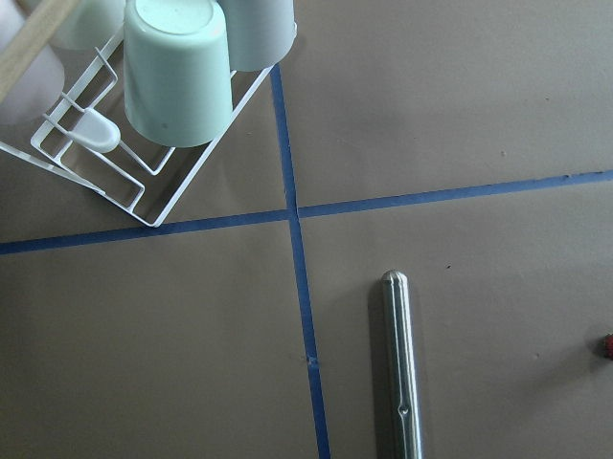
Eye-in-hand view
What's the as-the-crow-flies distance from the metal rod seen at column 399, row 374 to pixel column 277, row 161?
Approximately 21.8 cm.
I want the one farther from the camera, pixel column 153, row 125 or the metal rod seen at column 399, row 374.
The metal rod seen at column 399, row 374.
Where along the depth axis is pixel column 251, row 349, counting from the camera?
Approximately 39.3 cm.
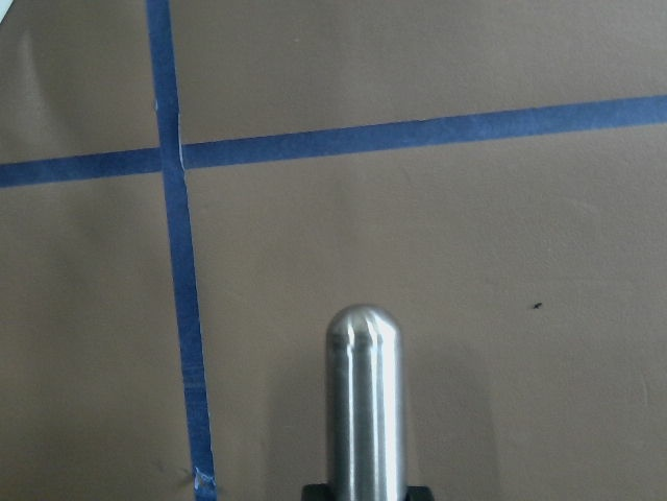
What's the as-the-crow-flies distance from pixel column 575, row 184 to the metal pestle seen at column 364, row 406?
Approximately 11.1 cm.
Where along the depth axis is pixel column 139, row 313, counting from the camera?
Approximately 20.0 cm.
